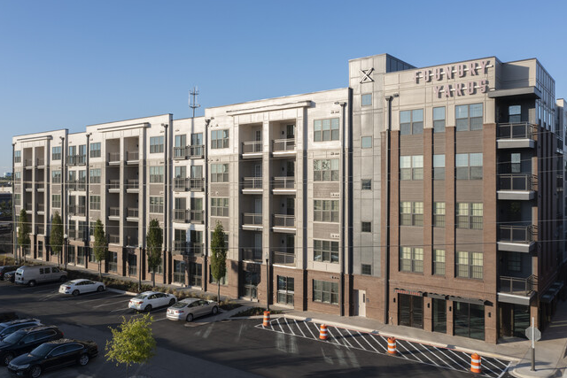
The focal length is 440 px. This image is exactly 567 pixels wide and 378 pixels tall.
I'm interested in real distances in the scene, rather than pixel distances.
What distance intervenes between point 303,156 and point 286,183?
296 cm

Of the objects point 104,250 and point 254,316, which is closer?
point 254,316

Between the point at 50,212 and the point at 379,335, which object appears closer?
the point at 379,335

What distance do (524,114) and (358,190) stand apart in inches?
472

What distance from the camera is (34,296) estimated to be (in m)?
40.4

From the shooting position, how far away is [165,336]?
2858 centimetres

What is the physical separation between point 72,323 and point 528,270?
31682 mm

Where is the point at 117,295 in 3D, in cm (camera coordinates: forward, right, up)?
(4024, -1531, -980)

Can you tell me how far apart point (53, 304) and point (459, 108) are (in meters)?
35.7

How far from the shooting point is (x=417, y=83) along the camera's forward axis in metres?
30.1

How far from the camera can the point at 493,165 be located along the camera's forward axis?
2722cm

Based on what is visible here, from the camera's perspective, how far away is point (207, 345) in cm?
2690

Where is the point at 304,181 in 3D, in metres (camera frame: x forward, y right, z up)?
(35.06, 1.67, 0.64)

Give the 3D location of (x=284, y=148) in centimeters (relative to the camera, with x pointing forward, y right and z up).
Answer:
(3690, 11, 345)

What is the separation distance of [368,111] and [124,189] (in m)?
28.7

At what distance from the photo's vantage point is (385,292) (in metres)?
30.9

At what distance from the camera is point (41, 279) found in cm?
4520

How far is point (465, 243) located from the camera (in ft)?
92.5

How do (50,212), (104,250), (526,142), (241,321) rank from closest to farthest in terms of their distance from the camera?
1. (526,142)
2. (241,321)
3. (104,250)
4. (50,212)

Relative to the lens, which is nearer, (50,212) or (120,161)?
(120,161)

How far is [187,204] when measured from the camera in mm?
42647

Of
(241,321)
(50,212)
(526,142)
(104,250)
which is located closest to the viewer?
(526,142)

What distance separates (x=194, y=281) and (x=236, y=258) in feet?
20.3
